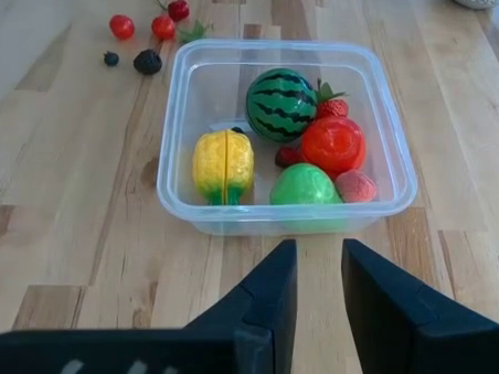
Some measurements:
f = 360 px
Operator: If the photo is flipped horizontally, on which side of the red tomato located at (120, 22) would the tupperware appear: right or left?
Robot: left
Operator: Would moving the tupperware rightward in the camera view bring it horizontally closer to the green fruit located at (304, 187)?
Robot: yes
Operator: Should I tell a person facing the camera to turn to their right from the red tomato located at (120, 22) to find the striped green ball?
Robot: no
